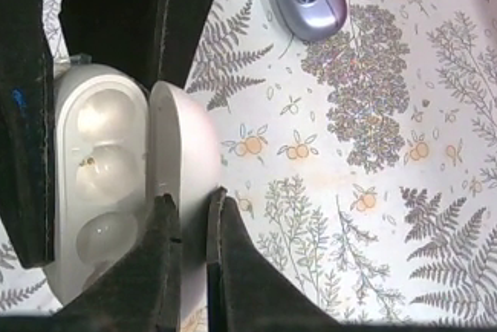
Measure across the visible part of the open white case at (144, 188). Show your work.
True span ≈ 3.6 cm
Opposite edges: (57, 181), (209, 194)
Span in pixels = √((209 − 57)² + (194 − 181)²) = 153 px
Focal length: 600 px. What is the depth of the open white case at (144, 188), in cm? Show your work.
Depth = focal length × true span / span in pixels = 600 × 3.6 / 153 = 14.1 cm
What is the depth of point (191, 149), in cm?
13.8
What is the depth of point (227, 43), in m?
0.442
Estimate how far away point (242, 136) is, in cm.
43.0
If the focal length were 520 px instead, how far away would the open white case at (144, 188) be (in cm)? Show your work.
Depth = focal length × true span / span in pixels = 520 × 3.6 / 153 = 12.2 cm
